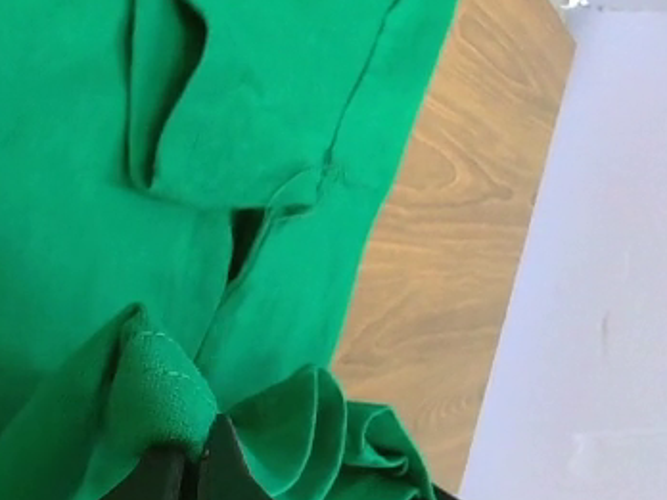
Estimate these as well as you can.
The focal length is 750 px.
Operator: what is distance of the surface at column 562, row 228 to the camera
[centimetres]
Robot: It's roughly 68.7 centimetres from the lens.
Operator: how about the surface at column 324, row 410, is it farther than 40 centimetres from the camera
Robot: No.
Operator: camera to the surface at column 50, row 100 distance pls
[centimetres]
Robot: Roughly 18.2 centimetres from the viewpoint.
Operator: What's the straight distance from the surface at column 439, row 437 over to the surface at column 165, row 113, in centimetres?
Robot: Best guess: 43.1 centimetres.
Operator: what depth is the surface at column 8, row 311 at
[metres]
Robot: Around 0.181 metres.
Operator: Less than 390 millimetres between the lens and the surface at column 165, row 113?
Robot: Yes.
